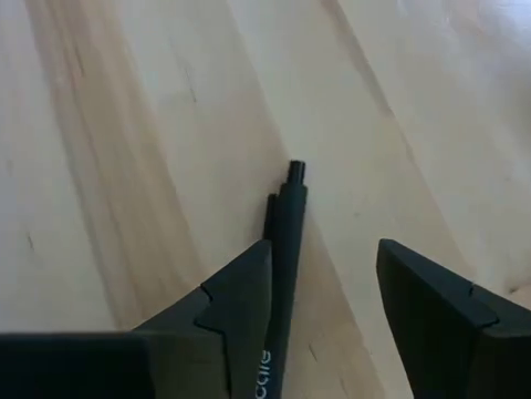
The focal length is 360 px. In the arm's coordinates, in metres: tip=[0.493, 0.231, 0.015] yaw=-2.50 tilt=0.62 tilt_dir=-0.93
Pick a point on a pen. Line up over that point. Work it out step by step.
Pen: at (282, 266)
Spot straight below the gripper: (329, 265)
Offset right in the picture: about -0.017 m
Offset up in the picture: about -0.001 m
Picture right, in the arm's axes = (cos(yaw), sin(yaw)) = (cos(-2.50), sin(-2.50)) = (-0.801, -0.598)
Picture up, in the arm's axes = (-sin(yaw), cos(yaw)) = (0.598, -0.801)
Move = offset right * picture right + offset up * picture up = -0.017 * (-0.801, -0.598) + (-0.001) * (0.598, -0.801) = (0.013, 0.011) m
Goal = tip + move = (0.493, 0.231) + (0.013, 0.011) = (0.506, 0.242) m
Length of the move = sqrt(0.013^2 + 0.011^2) = 0.017 m
Lined up before the move (within 0.02 m)? 0.017 < 0.02, so yes
